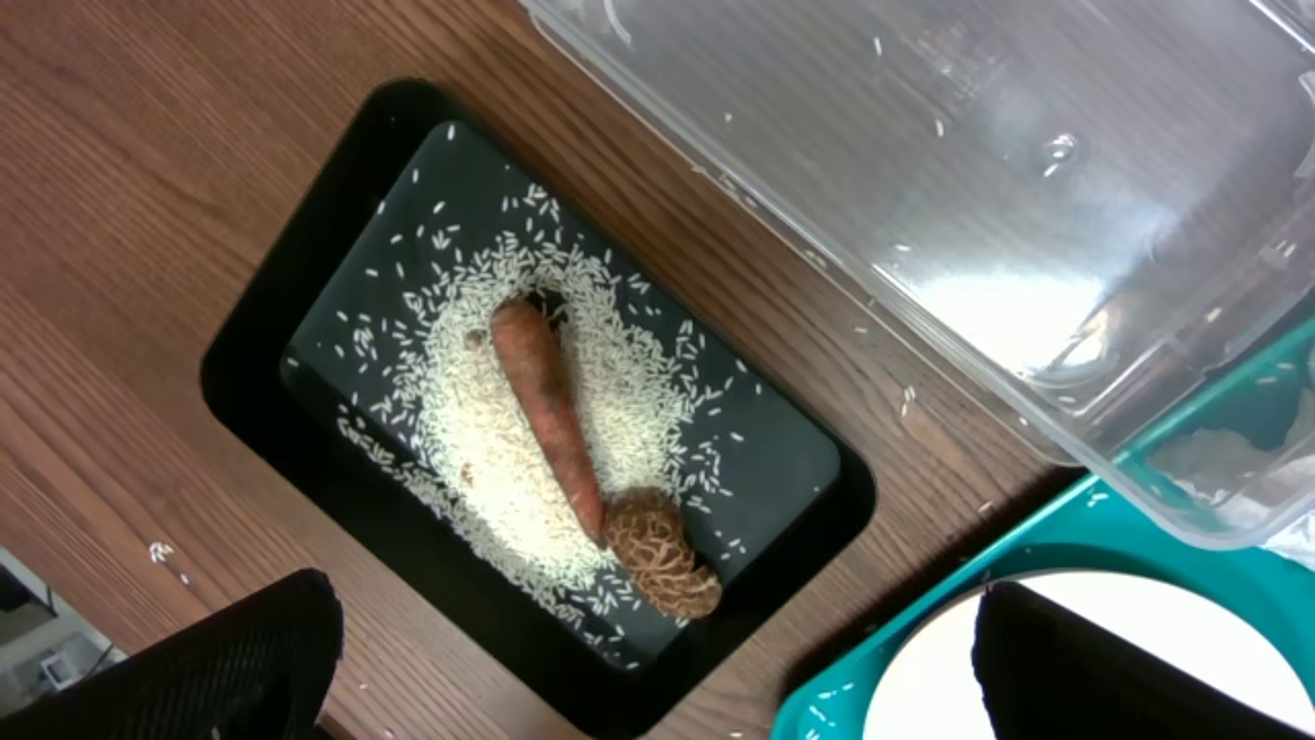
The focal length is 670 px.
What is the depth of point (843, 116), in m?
0.280
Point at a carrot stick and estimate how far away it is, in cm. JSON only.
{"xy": [551, 420], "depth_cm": 30.2}
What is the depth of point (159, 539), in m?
0.378
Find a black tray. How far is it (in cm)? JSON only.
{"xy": [311, 309], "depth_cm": 33.3}
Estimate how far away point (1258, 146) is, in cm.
25.9
